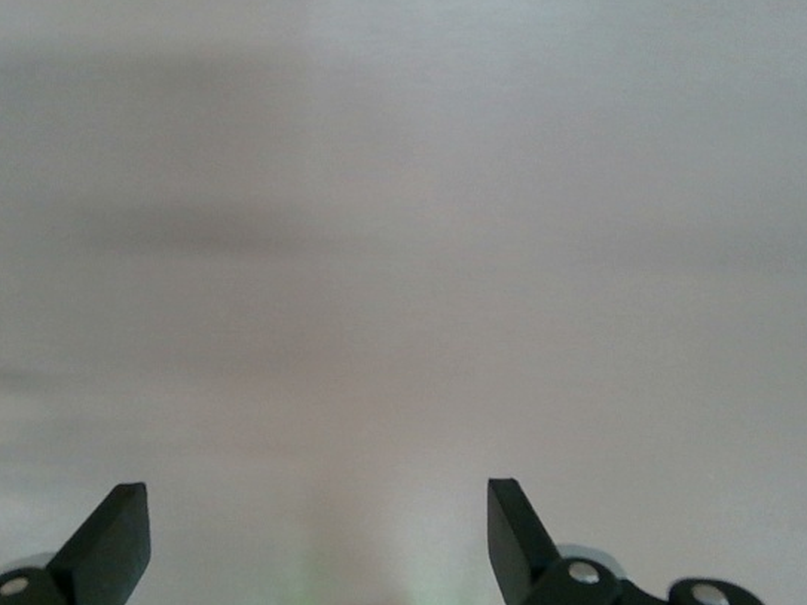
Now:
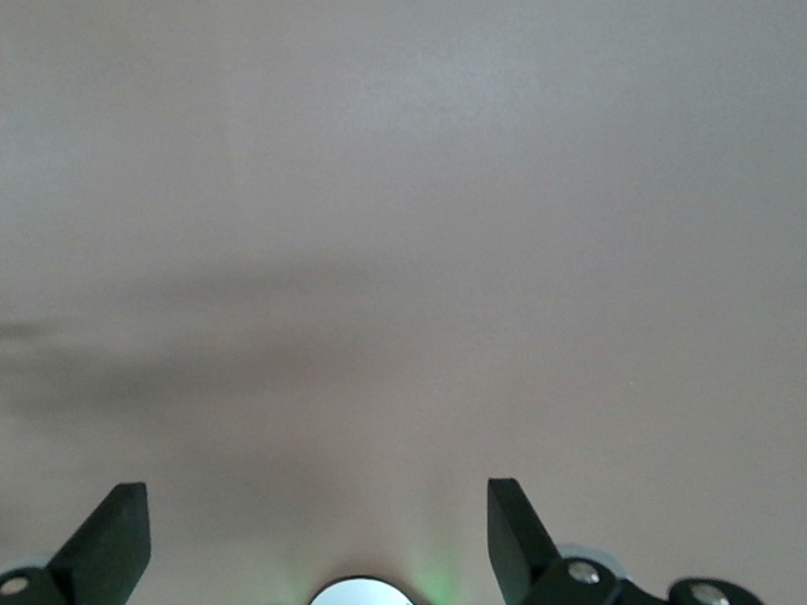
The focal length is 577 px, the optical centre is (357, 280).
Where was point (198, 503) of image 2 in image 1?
[198, 549]
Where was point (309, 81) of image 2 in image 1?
[429, 82]
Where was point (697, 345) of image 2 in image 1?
[795, 450]
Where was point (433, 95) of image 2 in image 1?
[589, 130]
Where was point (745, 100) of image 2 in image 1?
out of view
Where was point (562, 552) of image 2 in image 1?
on the gripper
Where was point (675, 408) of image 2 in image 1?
[747, 506]
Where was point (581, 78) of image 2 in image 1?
[782, 137]
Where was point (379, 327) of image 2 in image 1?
[449, 395]
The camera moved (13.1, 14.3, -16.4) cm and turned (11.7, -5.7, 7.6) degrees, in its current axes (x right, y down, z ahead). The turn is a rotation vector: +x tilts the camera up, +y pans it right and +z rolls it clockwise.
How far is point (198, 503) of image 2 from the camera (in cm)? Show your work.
Match in image 1: (198, 549)
Lens distortion: small
With the camera's turn undone = (198, 549) rotated by (-11.7, 5.7, -7.6) degrees = (291, 720)
Shift in y = 720 - 503 = 217 px
Pixels from centre = 720 - 280 = 440 px
Depth = (focal length × move down - pixels from centre × move ahead) / shift = (577 × 14.3 - 440 × (-16.4)) / 217 = (8251.1 - (-7216)) / 217 = 15467.1 / 217 = 71.3 cm
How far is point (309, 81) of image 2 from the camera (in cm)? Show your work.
Match in image 1: (429, 82)
Lens distortion: small
With the camera's turn undone = (429, 82) rotated by (-11.7, 5.7, -7.6) degrees = (465, 193)
Shift in x = 465 - 309 = 156 px
Pixels from centre = 465 - 357 = 108 px
Depth = (focal length × move right - pixels from centre × move ahead) / shift = (577 × 13.1 - 108 × (-16.4)) / 156 = (7558.7 - (-1771.2)) / 156 = 9329.9 / 156 = 59.8 cm
